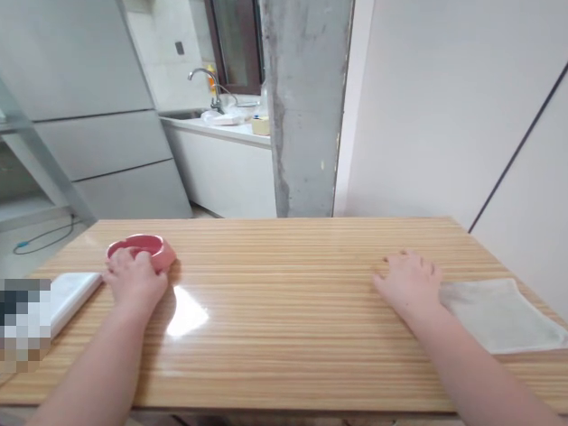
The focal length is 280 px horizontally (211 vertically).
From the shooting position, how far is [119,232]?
650 mm

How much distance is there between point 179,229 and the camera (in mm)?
638

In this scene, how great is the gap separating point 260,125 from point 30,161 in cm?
154.8

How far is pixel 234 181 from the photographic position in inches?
68.27

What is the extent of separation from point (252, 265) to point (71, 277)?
1.023 ft

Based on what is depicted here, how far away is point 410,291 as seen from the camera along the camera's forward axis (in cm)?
36.1

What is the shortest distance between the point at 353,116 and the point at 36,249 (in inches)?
89.55

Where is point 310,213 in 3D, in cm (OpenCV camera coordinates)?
(9.2, 0.2, 96.4)

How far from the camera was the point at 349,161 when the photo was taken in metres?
0.80

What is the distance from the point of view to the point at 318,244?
0.56 m

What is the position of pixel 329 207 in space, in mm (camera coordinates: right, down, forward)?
(143, -23, 883)

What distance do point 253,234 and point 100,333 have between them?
338 mm

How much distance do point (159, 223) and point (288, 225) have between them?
32.4 cm

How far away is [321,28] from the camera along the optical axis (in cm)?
60.4

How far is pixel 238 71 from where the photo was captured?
6.301ft

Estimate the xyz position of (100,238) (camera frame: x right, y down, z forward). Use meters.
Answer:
(-0.406, 0.077, 0.614)

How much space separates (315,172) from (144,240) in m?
0.53

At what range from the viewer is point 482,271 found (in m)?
0.48
